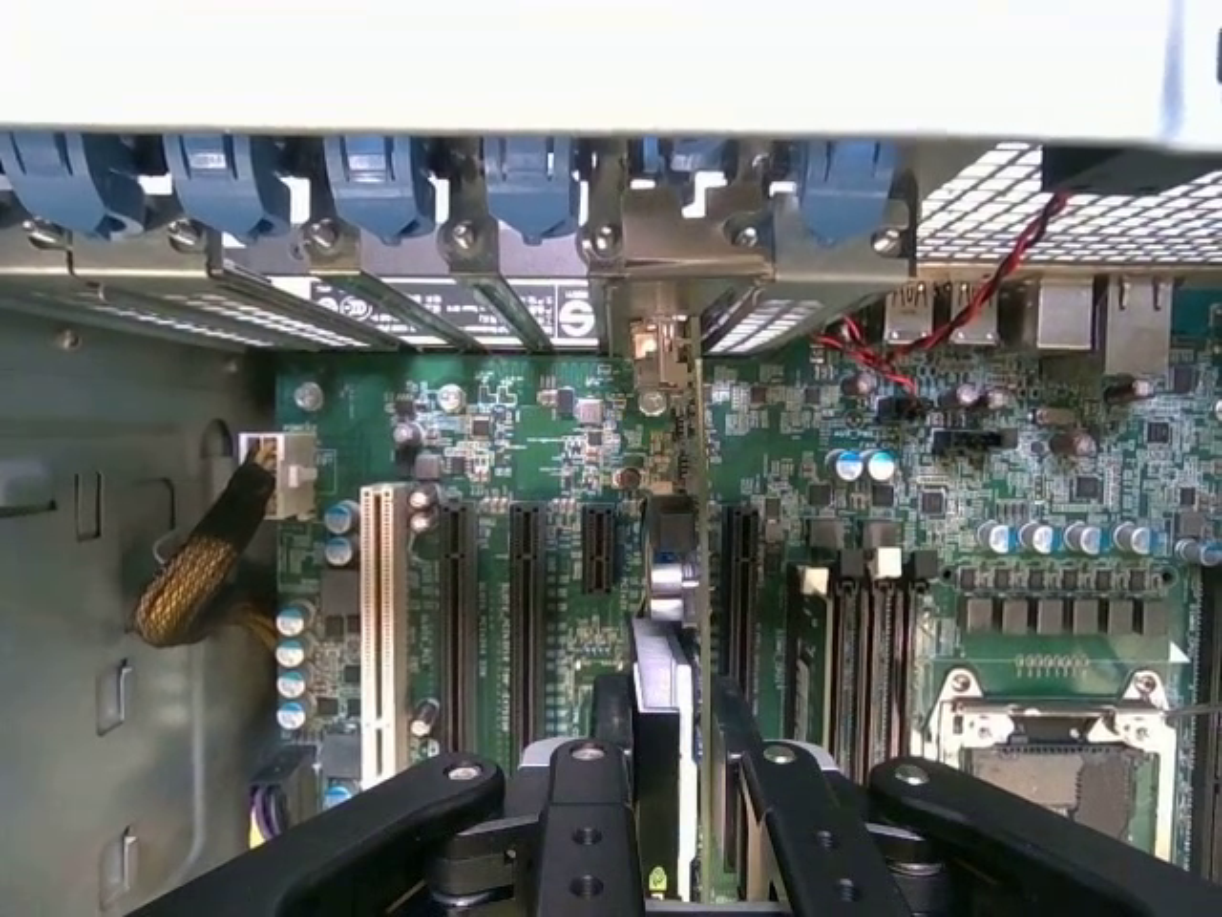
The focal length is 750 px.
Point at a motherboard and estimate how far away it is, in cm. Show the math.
Pixel: (957, 562)
Opposite edges: (279, 578), (1200, 578)
Apparent span = 1200 - 279 = 921 px
Actual span ≈ 27.3 cm
Distance = focal length · actual span / apparent span = 750 · 27.3 / 921 = 22.2 cm
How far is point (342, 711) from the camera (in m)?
0.22
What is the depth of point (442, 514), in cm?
21.5
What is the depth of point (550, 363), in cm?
21.8
